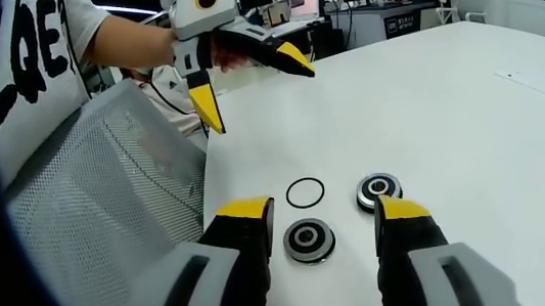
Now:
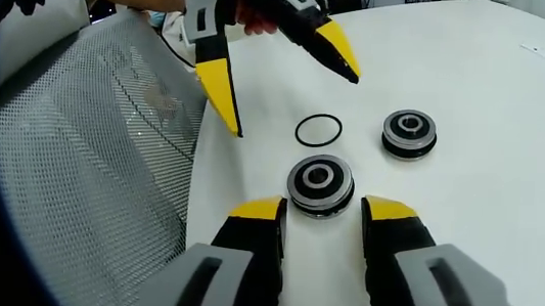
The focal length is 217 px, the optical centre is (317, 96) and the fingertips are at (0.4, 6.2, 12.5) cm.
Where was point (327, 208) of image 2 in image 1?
[315, 259]
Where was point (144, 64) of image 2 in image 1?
[146, 132]
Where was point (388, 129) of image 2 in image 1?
[360, 193]
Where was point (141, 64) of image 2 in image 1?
[143, 132]
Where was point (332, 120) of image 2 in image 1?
[316, 183]
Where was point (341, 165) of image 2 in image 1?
[323, 227]
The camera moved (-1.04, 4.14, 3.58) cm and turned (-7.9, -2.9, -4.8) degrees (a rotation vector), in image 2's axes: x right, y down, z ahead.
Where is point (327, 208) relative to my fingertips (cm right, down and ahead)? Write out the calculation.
Match in image 1: (315, 259)
Lens distortion: too large to triangulate
Depth ≈ 11.4 cm
Right of the camera ≈ 0.6 cm
Down from the camera ≈ 6.5 cm
From the fingertips = (right, down, depth) − fingertips = (0.6, 6.5, 11.4) − (0.4, 6.2, 12.5) = (0.2, 0.3, -1.1) cm
If I closed now, would that point be between the fingertips? yes
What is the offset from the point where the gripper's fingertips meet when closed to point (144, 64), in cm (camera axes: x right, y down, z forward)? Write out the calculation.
Match in image 1: (146, 132)
Lens distortion: too large to triangulate
Depth ≈ 20.9 cm
Right of the camera ≈ -22.0 cm
Down from the camera ≈ -4.0 cm
From the fingertips = (right, down, depth) − fingertips = (-22.0, -4.0, 20.9) − (0.4, 6.2, 12.5) = (-22.4, -10.2, 8.4) cm
If I closed now, would that point be between the fingertips? no
